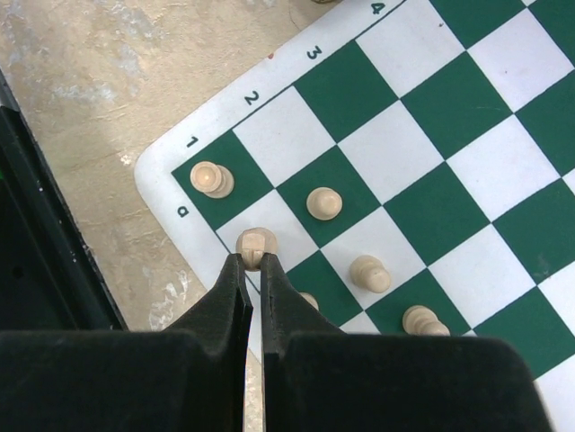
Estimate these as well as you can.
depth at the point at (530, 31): 194 millimetres.
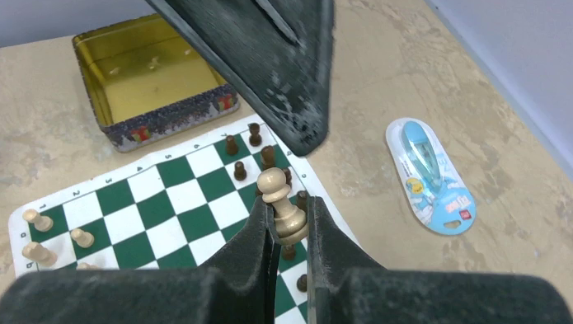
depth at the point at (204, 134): 467 millimetres.
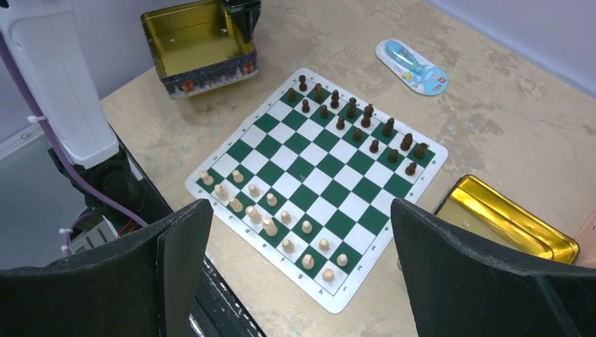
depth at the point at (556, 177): 498 millimetres.
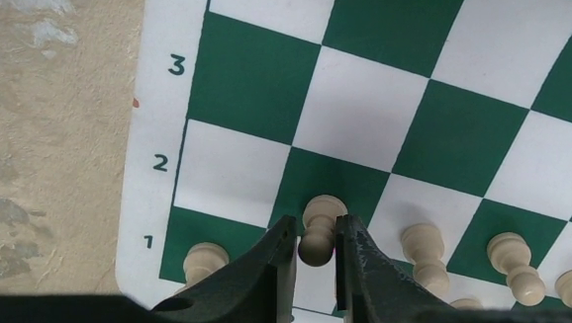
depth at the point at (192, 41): 139 millimetres.
